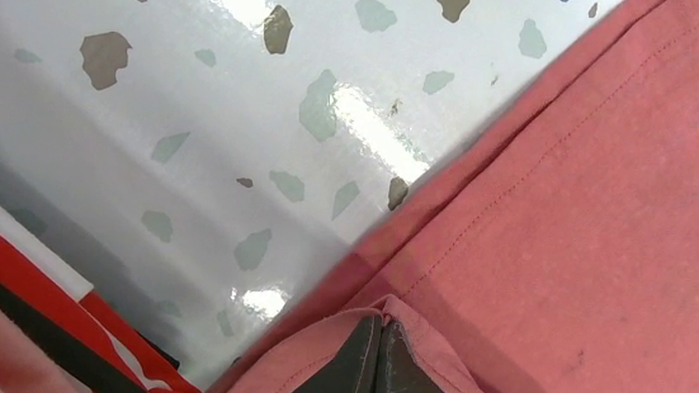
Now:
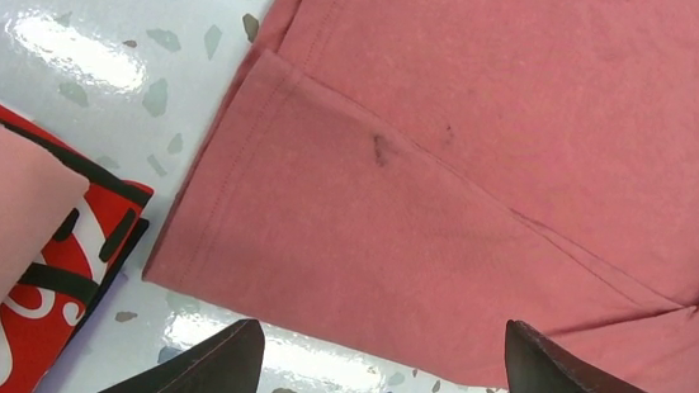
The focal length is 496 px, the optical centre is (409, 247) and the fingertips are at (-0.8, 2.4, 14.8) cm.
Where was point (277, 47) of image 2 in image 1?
[419, 228]
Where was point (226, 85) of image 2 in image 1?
[342, 251]
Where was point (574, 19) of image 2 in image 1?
out of view
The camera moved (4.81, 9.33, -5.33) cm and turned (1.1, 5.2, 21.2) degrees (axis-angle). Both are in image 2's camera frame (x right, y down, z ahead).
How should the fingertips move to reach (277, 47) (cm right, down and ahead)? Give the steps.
In image 1: (419, 228)
Lens distortion: small
With the camera's turn undone = (419, 228) rotated by (-1.1, -5.2, -21.2) degrees = (369, 243)
Parallax in y = 243 − 47 = 196 px
Pixels from centre = 243 − 247 = -4 px
Depth = (focal length × move down − pixels from centre × move ahead) / parallax = (496 × 9.33 − (-4) × (-5.33)) / 196 = (4627.68 − 21.32) / 196 = 4606.36 / 196 = 23.5 cm
Right of the camera = (x − centre x) × depth / focal length = (277 − 409) × 23.5 / 496 = -6.3 cm
Down from the camera = (y − centre y) × depth / focal length = (47 − 247) × 23.5 / 496 = -9.5 cm
From the fingertips = (right, down, depth) − fingertips = (-6.3, -9.5, 23.5) − (-0.8, 2.4, 14.8) = (-5.5, -11.9, 8.7) cm
Between the fingers? no
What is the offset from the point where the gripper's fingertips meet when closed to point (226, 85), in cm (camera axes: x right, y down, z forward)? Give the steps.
In image 1: (342, 251)
Lens distortion: small
With the camera's turn undone = (342, 251) rotated by (-1.1, -5.2, -21.2) degrees = (304, 293)
Parallax in y = 293 − 85 = 208 px
Pixels from centre = 293 − 247 = 46 px
Depth = (focal length × move down − pixels from centre × move ahead) / parallax = (496 × 9.33 − 46 × (-5.33)) / 208 = (4627.68 − (-245.18)) / 208 = 4872.86 / 208 = 23.4 cm
Right of the camera = (x − centre x) × depth / focal length = (226 − 409) × 23.4 / 496 = -8.6 cm
Down from the camera = (y − centre y) × depth / focal length = (85 − 247) × 23.4 / 496 = -7.6 cm
From the fingertips = (right, down, depth) − fingertips = (-8.6, -7.6, 23.4) − (-0.8, 2.4, 14.8) = (-7.8, -10.0, 8.6) cm
Between the fingers? no
